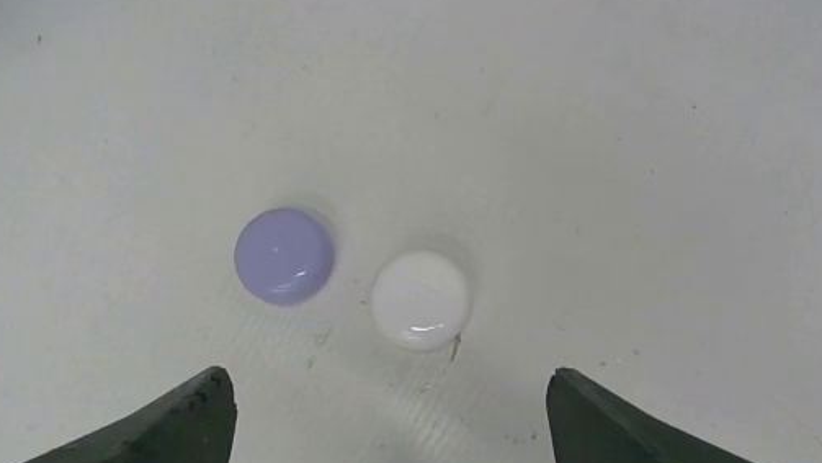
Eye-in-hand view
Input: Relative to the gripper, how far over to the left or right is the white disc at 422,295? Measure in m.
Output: The arm's lateral step to align the jaws with the white disc at 422,295 is 0.013 m right.
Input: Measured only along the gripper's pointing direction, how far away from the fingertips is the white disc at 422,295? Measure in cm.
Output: Depth-wise, along the approach, the white disc at 422,295 lies in front of the fingers by 11.7 cm.
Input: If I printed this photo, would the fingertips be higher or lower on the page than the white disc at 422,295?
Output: The fingertips are lower in the photo.
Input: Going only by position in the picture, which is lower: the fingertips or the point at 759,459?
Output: The point at 759,459 is lower in the picture.
